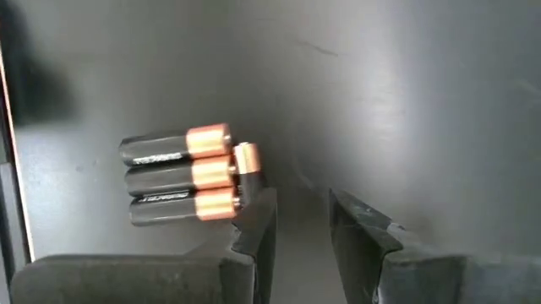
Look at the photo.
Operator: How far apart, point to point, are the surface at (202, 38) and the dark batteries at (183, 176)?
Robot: About 6.7 cm
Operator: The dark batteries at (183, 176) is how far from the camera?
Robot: About 11.8 cm
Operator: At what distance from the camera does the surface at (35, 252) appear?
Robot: About 14.0 cm
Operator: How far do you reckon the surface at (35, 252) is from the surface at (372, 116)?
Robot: About 18.1 cm
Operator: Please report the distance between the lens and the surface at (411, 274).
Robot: About 5.0 cm
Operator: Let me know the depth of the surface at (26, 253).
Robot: About 14.1 cm
